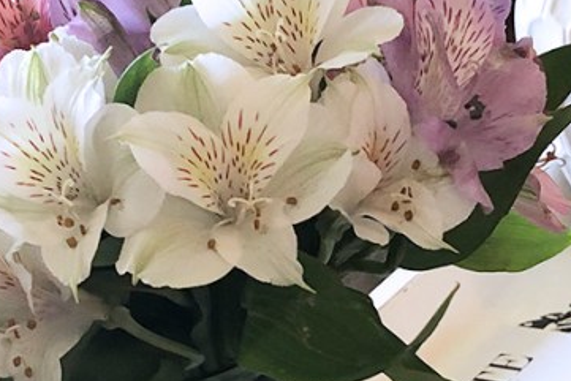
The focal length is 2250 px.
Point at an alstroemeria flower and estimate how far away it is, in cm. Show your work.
Location: (276, 2)
Endpoints: (166, 15), (399, 15)
Size in the image = 399 - 166 = 233 px
True size ~ 6.3 cm
Depth = focal length * true size / size in the image = 2250 * 6.3 / 233 = 60.8 cm
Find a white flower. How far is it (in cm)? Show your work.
Location: (54, 155)
Endpoints: (27, 52), (83, 279)
Size in the image = sqrt((83 - 27)**2 + (279 - 52)**2) = 234 px
True size ~ 6.1 cm
Depth = focal length * true size / size in the image = 2250 * 6.1 / 234 = 58.7 cm
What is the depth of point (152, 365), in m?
0.640
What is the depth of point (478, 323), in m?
1.124
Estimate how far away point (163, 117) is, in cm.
58.7
